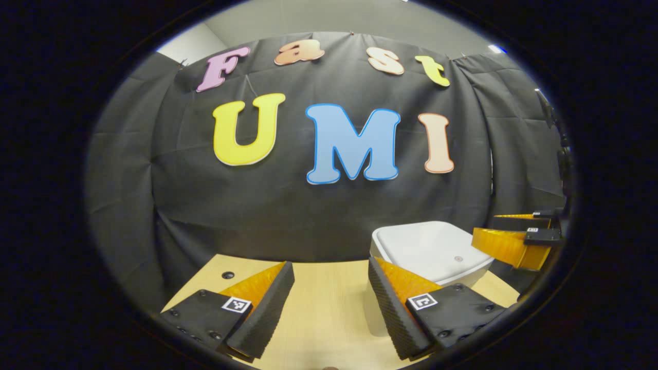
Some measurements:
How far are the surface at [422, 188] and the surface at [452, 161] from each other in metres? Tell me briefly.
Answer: approx 0.218 m
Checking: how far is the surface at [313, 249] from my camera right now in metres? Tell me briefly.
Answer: 0.664 m or so.
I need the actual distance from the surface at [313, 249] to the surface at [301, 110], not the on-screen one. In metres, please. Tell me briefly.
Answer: approx 0.648 m
